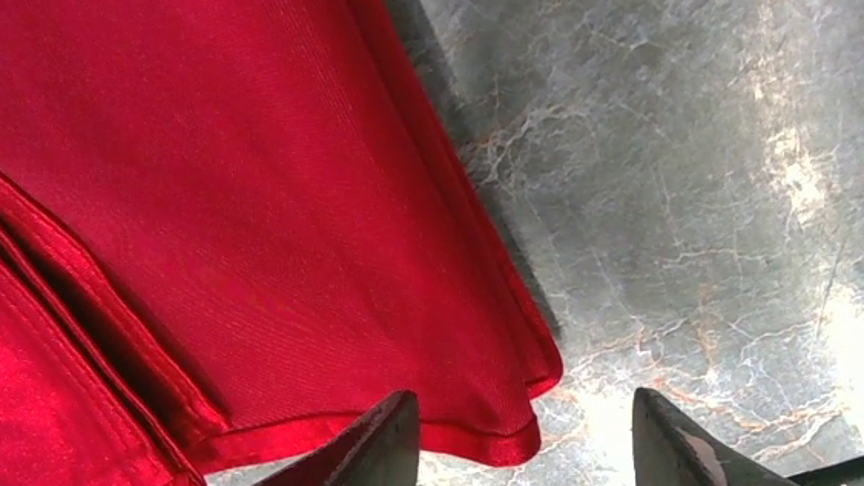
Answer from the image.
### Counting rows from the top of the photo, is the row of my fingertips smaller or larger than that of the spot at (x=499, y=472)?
Smaller

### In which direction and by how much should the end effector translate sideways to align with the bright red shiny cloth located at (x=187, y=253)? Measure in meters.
Left: 0.077 m

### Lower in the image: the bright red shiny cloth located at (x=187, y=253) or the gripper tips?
The gripper tips

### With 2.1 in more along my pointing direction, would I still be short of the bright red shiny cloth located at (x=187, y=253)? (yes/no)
No

